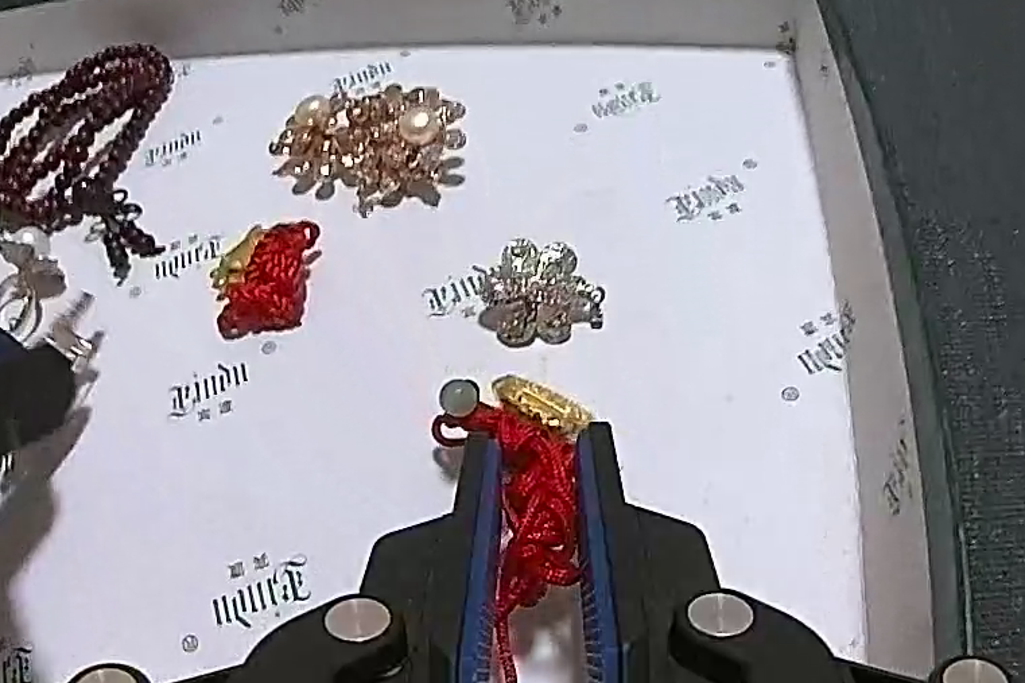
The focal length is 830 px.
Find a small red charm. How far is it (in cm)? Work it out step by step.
Location: (261, 290)
Opposite edges: (255, 332), (275, 227)
Span in pixels = √((275 − 255)² + (332 − 227)²) = 107 px
True span ≈ 2.3 cm
Depth = focal length × true span / span in pixels = 830 × 2.3 / 107 = 17.8 cm
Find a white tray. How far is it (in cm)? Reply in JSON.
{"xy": [659, 113], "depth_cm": 20.7}
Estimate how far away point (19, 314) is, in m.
0.177
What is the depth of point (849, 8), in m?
0.257
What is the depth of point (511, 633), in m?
0.121
